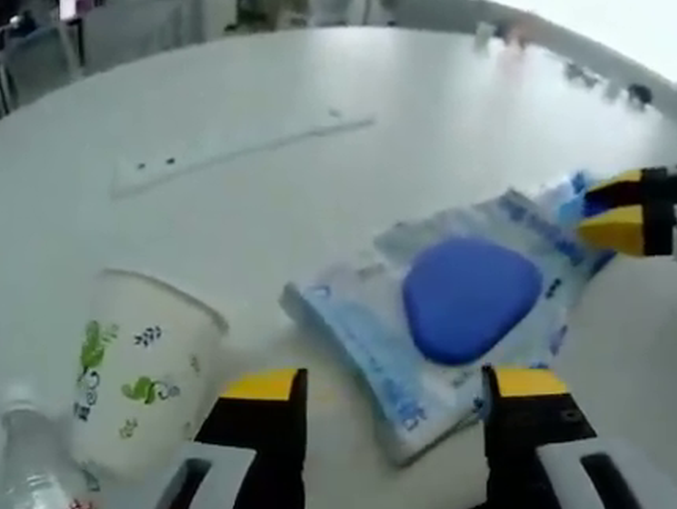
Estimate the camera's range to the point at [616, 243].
Roughly 15.4 centimetres
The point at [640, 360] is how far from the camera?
Roughly 16.5 centimetres
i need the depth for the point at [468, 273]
Roughly 20.5 centimetres
